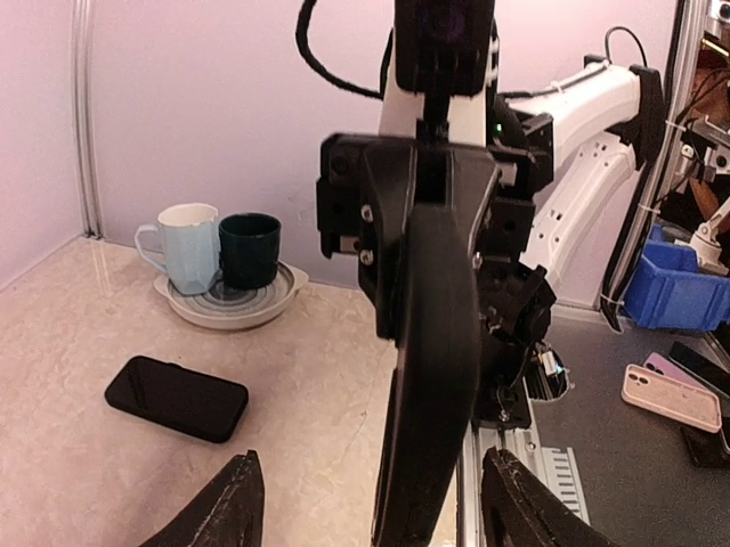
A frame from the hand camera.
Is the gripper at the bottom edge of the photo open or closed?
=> It's open.
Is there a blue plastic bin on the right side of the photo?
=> Yes, there is.
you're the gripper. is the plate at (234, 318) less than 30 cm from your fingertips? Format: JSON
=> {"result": false}
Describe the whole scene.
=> A robot arm with black and white parts stands in the middle of a work area with pale walls, and the dark fingers of a gripper show at the bottom edge. On the left, a light marbled surface holds a black phone and a round dish with a light blue mug and a dark cup on it. On the right, a grey surface holds several phones or phone cases near a blue plastic bin.
